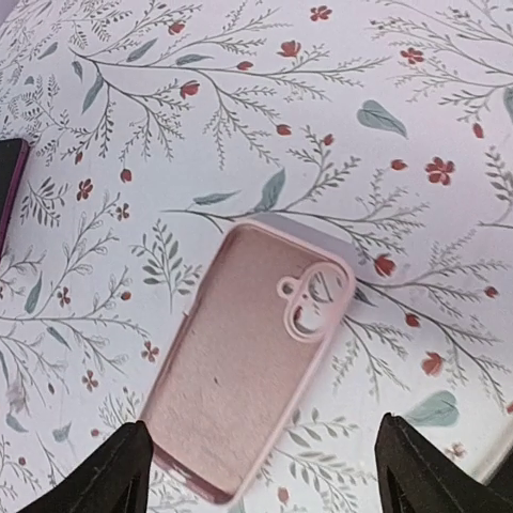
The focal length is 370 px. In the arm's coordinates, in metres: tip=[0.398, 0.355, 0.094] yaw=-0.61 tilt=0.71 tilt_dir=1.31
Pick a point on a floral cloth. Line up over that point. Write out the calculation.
Floral cloth: at (422, 130)
Spot straight below the gripper: (310, 391)
Gap right in the picture ~ 0.073 m
Gap up in the picture ~ 0.135 m
Picture right, in the arm's axes = (cos(yaw), sin(yaw)) = (cos(-0.61), sin(-0.61)) = (0.820, -0.573)
Picture up, in the arm's axes = (-sin(yaw), cos(yaw)) = (0.573, 0.820)
Move = gap right * picture right + gap up * picture up = 0.073 * (0.820, -0.573) + 0.135 * (0.573, 0.820) = (0.137, 0.069) m
Target = tip + move = (0.398, 0.355) + (0.137, 0.069) = (0.535, 0.424) m
Length of the move = sqrt(0.137**2 + 0.069**2) = 0.153 m
Lined up to begin with (within 0.02 m)? 0.153 >= 0.02, so no
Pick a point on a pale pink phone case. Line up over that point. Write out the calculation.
Pale pink phone case: at (237, 371)
Spot straight below the gripper: (310, 391)
Gap right in the picture ~ -0.038 m
Gap up in the picture ~ 0.011 m
Picture right, in the arm's axes = (cos(yaw), sin(yaw)) = (cos(-0.61), sin(-0.61)) = (0.820, -0.573)
Picture up, in the arm's axes = (-sin(yaw), cos(yaw)) = (0.573, 0.820)
Move = gap right * picture right + gap up * picture up = -0.038 * (0.820, -0.573) + 0.011 * (0.573, 0.820) = (-0.025, 0.031) m
Target = tip + move = (0.398, 0.355) + (-0.025, 0.031) = (0.373, 0.386) m
Length of the move = sqrt((-0.025)**2 + 0.031**2) = 0.040 m
Lined up to begin with (within 0.02 m)? 0.040 >= 0.02, so no
